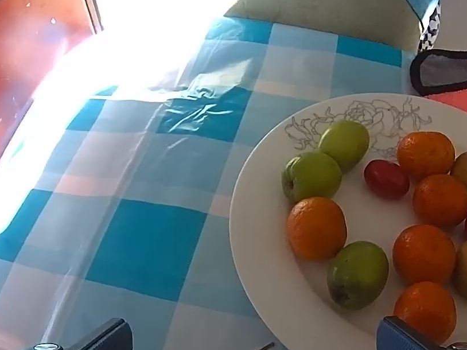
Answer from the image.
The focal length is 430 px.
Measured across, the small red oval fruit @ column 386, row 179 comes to 3 cm.
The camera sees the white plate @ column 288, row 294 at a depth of 20 cm.
